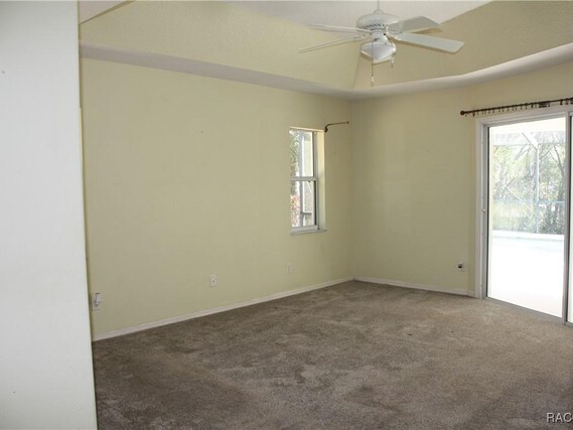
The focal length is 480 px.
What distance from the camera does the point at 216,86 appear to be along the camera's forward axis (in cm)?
499

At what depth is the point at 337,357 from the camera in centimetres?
368

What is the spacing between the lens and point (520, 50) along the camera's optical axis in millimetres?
4200

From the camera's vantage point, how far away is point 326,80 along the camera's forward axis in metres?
5.44

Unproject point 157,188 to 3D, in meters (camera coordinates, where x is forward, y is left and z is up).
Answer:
(4.59, 1.23, 0.25)

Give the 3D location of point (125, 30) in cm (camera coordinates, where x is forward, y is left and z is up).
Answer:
(378, 126, 144)

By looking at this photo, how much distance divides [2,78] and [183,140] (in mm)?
3523

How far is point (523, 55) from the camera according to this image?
13.8 ft

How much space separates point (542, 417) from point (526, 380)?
537 mm

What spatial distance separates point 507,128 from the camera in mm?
5176

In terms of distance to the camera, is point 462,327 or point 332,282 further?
point 332,282

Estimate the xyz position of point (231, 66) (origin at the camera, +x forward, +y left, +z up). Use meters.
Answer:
(4.54, 0.52, 1.40)

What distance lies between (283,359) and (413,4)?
10.5 ft

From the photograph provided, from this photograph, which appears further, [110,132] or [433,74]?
[433,74]

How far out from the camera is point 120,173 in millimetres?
4342

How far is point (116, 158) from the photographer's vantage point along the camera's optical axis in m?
4.31

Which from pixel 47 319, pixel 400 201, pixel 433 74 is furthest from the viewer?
pixel 400 201

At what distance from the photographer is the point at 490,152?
5.37 m

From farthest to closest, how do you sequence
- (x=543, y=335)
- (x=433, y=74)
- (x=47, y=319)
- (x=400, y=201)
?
(x=400, y=201), (x=433, y=74), (x=543, y=335), (x=47, y=319)

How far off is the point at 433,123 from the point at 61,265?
17.0 ft

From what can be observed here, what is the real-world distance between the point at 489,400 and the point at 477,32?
3305 mm

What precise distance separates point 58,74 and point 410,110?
517 cm
